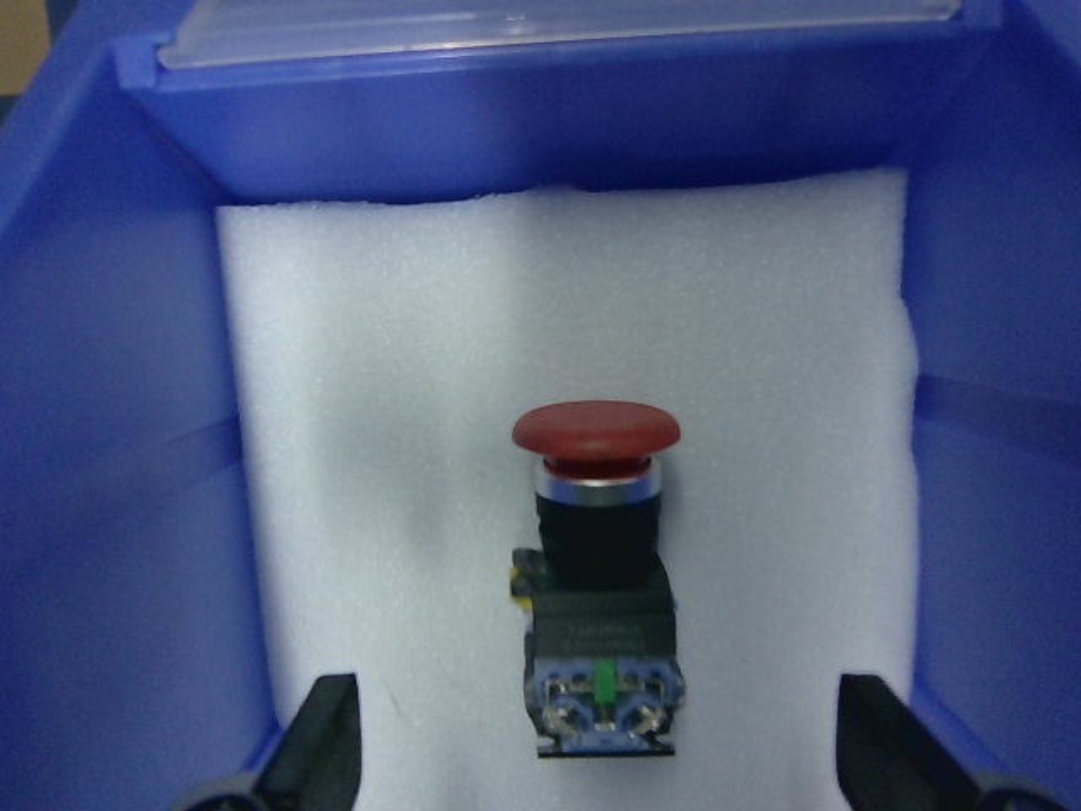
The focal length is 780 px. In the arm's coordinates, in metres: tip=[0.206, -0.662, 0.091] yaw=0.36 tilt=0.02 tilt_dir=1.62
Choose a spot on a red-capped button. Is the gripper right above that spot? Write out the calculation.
Red-capped button: at (597, 566)
Going straight down, the gripper lands at: (600, 656)
Gap right in the picture ~ 0.000 m
Gap up in the picture ~ 0.020 m
Picture right, in the arm's axes = (cos(yaw), sin(yaw)) = (cos(0.36), sin(0.36)) = (0.936, 0.352)
Picture up, in the arm's axes = (-sin(yaw), cos(yaw)) = (-0.352, 0.936)
Move = gap right * picture right + gap up * picture up = 0.000 * (0.936, 0.352) + 0.020 * (-0.352, 0.936) = (-0.007, 0.019) m
Goal = tip + move = (0.206, -0.662) + (-0.007, 0.019) = (0.199, -0.643) m
Length of the move = sqrt((-0.007)**2 + 0.019**2) = 0.02025 m
Lined up (within 0.02 m)? 0.02025 >= 0.02, so no
